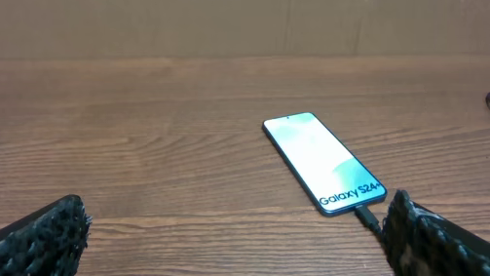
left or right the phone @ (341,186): right
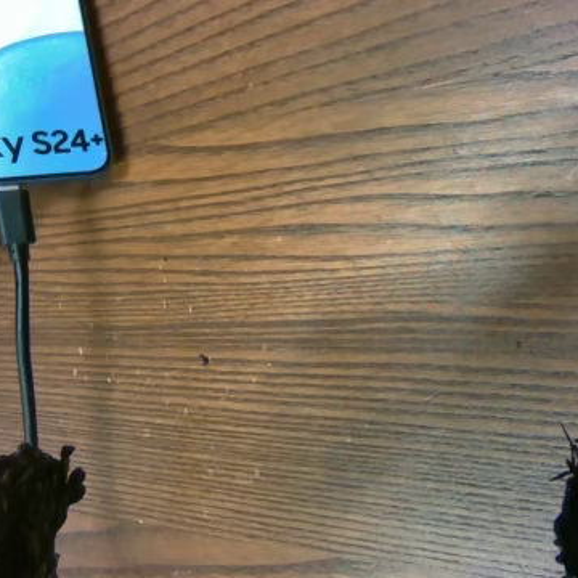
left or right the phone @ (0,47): left
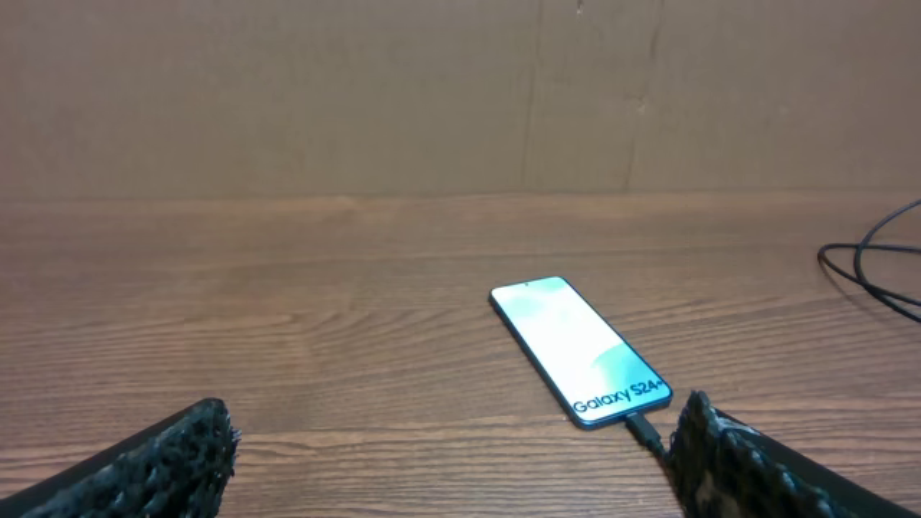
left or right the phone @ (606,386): right
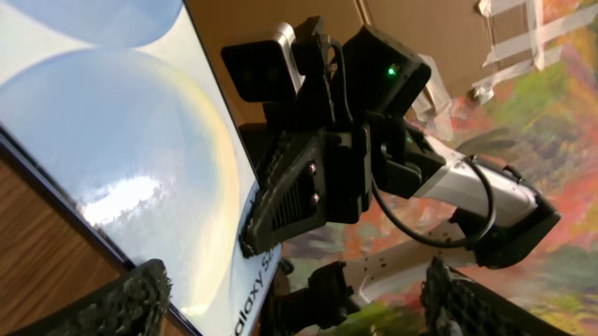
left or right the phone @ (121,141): left
